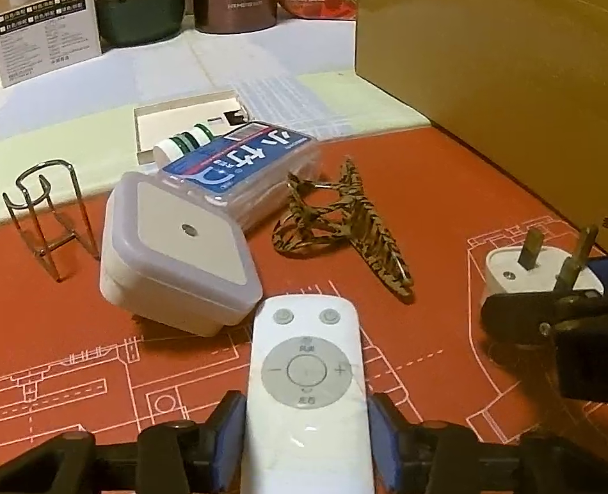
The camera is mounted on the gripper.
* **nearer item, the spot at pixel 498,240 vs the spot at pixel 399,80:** spot at pixel 498,240
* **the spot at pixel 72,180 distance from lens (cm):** 29.5
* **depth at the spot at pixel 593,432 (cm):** 15.3
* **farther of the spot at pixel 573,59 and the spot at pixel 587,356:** spot at pixel 573,59
